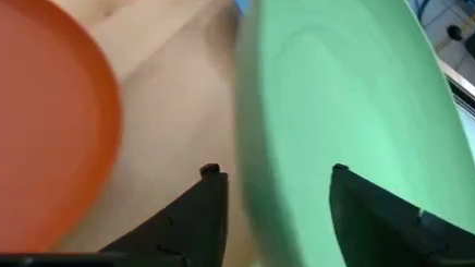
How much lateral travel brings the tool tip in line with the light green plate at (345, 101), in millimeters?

45 to the right

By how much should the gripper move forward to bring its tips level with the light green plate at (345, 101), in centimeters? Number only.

10.1

